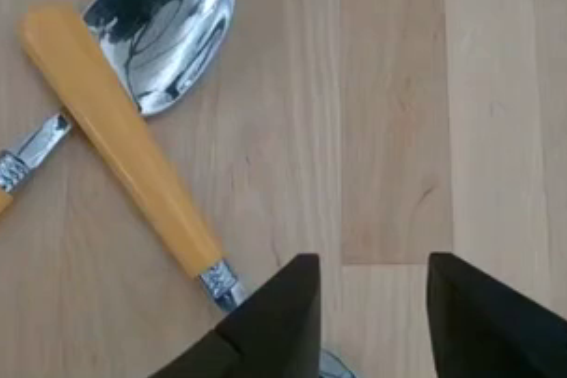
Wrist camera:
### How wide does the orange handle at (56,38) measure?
About 0.016 m across.

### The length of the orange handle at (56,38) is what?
0.095 m end to end.

